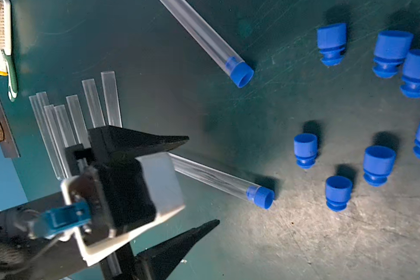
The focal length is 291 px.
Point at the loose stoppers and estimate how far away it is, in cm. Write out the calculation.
Position in the image: (379, 165)
Edge pixels: (374, 186), (382, 146)
Size in pixels = √((382 - 374)² + (186 - 146)²) = 41 px
Actual size ≈ 2.3 cm
Depth = focal length × actual size / size in pixels = 291 × 2.3 / 41 = 16.3 cm
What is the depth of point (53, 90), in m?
0.468
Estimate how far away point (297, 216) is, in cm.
23.0
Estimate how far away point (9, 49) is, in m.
0.519
